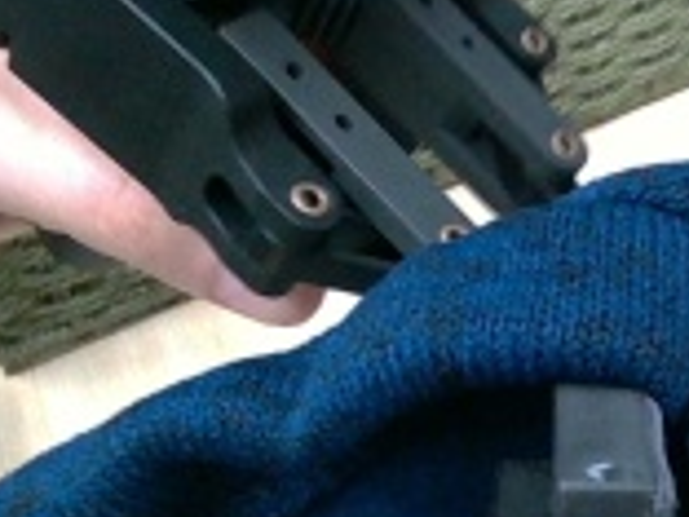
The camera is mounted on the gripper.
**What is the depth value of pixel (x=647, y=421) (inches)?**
Close to 3.2 in.

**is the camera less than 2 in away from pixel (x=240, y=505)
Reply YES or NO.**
NO.

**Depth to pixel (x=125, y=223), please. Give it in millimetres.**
Depth: 178 mm.

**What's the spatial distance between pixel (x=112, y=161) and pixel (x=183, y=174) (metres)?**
0.024 m or so.

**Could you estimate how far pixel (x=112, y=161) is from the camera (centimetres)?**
The depth is 17.8 cm.

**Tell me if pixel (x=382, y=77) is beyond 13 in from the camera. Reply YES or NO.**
NO.

